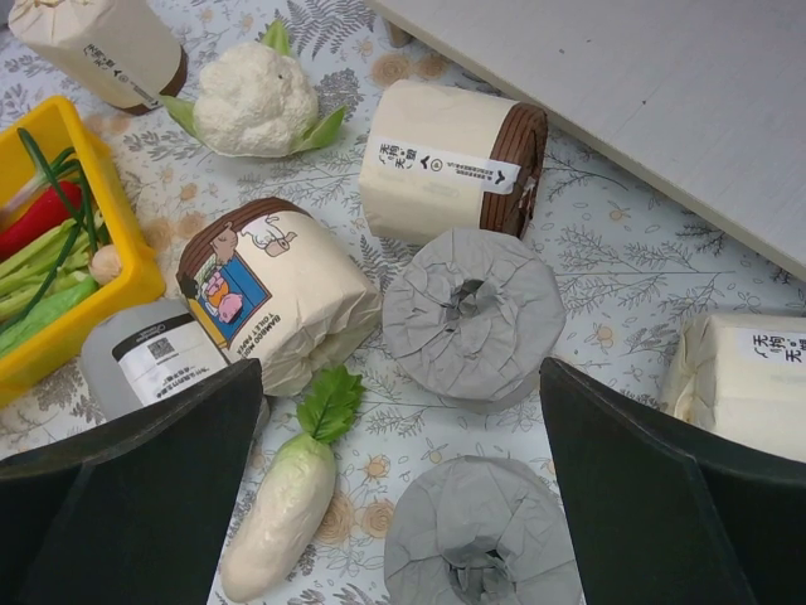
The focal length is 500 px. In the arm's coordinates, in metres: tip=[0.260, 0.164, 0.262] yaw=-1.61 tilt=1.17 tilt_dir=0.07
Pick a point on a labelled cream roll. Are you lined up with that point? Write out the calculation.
Labelled cream roll: pixel (455, 154)
Going straight down, the gripper lands at: (483, 420)
Gap right in the picture ≈ 0.000 m
Gap up in the picture ≈ 0.161 m
Picture right, in the arm's axes = (cos(yaw), sin(yaw)) = (cos(-1.61), sin(-1.61)) = (-0.039, -0.999)
Picture up, in the arm's axes = (-sin(yaw), cos(yaw)) = (0.999, -0.039)
Move = gap right · picture right + gap up · picture up = 0.000 · (-0.039, -0.999) + 0.161 · (0.999, -0.039) = (0.161, -0.006) m
Goal = tip + move = (0.260, 0.164) + (0.161, -0.006) = (0.421, 0.158) m
Length of the move = √(0.161² + (-0.006)²) = 0.161 m
Lined up (within 0.02 m)? 0.161 ≥ 0.02, so no
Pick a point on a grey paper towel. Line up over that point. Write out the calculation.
Grey paper towel: pixel (474, 314)
Going straight down, the gripper lands at: (483, 420)
Gap right in the picture ≈ 0.008 m
Gap up in the picture ≈ 0.053 m
Picture right, in the arm's axes = (cos(yaw), sin(yaw)) = (cos(-1.61), sin(-1.61)) = (-0.039, -0.999)
Picture up, in the arm's axes = (-sin(yaw), cos(yaw)) = (0.999, -0.039)
Move = gap right · picture right + gap up · picture up = 0.008 · (-0.039, -0.999) + 0.053 · (0.999, -0.039) = (0.053, -0.010) m
Goal = tip + move = (0.260, 0.164) + (0.053, -0.010) = (0.313, 0.154) m
Length of the move = √(0.053² + (-0.010)²) = 0.054 m
Lined up to begin with (within 0.02 m)? 0.054 ≥ 0.02, so no
